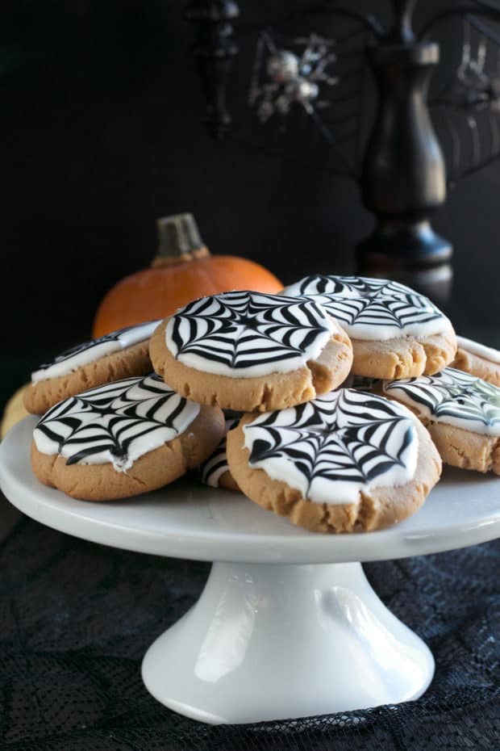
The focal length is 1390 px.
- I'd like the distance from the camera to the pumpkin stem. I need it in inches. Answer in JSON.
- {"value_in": 32.2}
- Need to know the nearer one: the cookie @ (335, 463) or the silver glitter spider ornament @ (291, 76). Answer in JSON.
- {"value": "cookie"}
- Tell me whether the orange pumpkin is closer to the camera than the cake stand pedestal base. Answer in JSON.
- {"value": false}
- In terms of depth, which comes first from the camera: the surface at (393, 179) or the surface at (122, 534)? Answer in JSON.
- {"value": "surface at (122, 534)"}
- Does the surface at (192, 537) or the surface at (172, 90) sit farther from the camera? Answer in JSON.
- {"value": "surface at (172, 90)"}
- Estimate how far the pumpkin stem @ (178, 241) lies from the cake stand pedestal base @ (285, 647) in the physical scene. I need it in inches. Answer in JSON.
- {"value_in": 12.3}
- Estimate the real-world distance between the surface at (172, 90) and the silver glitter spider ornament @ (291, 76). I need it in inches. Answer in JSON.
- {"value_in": 3.7}
